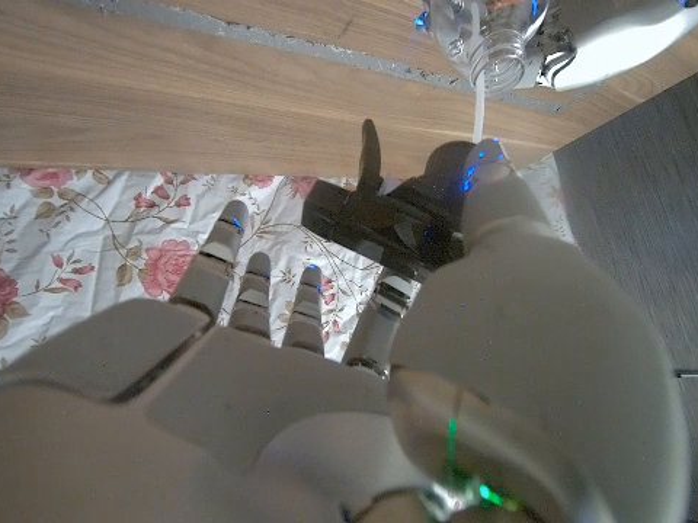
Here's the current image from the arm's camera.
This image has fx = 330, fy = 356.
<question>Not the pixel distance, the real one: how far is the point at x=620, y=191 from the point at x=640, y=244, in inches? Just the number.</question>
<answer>10.3</answer>
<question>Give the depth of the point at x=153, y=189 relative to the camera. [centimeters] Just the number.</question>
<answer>48.9</answer>
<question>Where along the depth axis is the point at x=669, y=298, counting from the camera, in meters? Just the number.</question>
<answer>1.543</answer>
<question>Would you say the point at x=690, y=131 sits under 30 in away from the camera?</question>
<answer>no</answer>
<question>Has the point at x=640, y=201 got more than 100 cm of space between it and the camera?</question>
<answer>yes</answer>
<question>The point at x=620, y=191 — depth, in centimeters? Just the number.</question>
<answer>164.9</answer>
